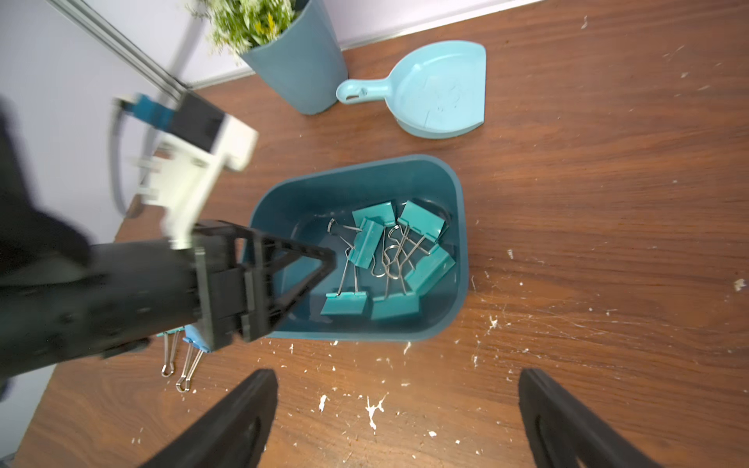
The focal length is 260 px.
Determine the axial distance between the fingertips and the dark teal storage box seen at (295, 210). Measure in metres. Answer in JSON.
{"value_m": 0.262}
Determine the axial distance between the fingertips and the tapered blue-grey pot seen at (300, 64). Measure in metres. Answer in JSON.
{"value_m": 0.350}
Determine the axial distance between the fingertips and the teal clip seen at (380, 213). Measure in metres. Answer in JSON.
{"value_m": 0.231}
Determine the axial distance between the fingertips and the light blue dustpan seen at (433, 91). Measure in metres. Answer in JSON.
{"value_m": 0.356}
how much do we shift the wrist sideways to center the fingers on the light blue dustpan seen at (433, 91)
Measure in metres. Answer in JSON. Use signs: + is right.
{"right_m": 0.069}
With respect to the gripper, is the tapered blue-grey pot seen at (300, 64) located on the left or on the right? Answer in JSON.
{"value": "left"}
